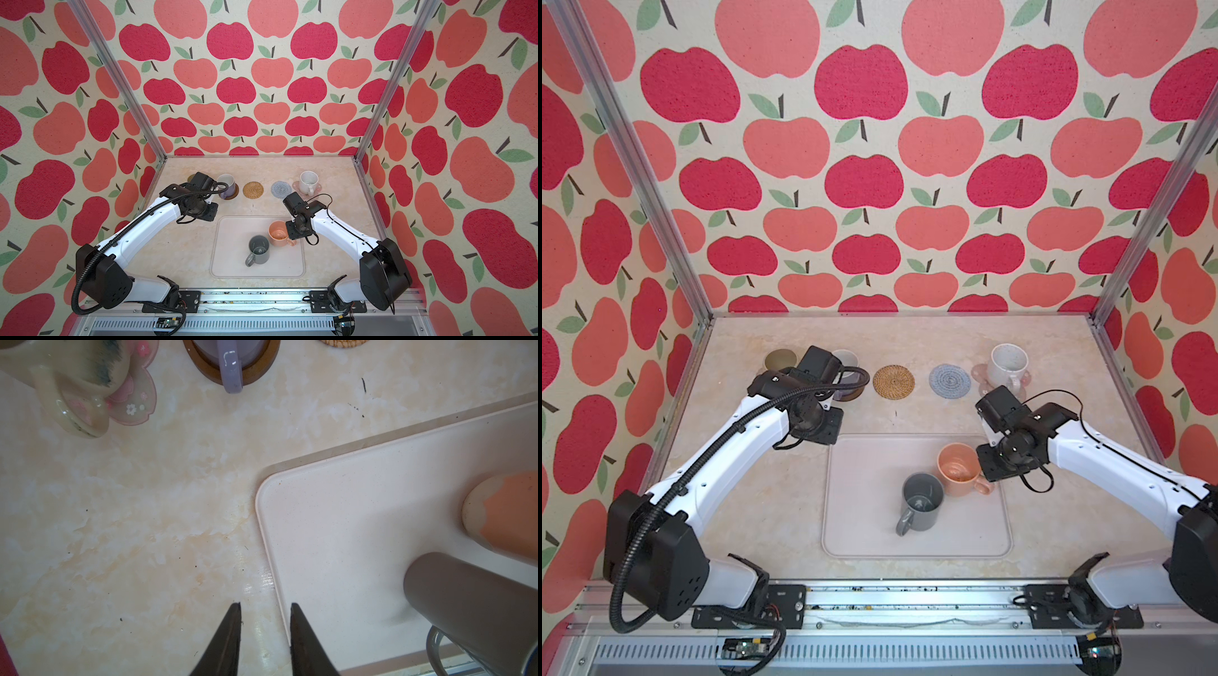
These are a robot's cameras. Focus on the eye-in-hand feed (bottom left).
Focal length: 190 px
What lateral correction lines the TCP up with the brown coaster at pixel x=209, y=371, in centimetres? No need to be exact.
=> left: 6 cm
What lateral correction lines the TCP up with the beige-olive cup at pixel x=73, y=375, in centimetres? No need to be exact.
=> left: 15 cm
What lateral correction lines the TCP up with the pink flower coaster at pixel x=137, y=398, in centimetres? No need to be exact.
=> left: 15 cm
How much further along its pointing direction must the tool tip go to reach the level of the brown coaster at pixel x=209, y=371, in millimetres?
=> 185 mm
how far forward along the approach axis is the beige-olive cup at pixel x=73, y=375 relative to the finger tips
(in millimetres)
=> 121 mm
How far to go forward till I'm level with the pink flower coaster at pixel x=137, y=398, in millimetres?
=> 187 mm
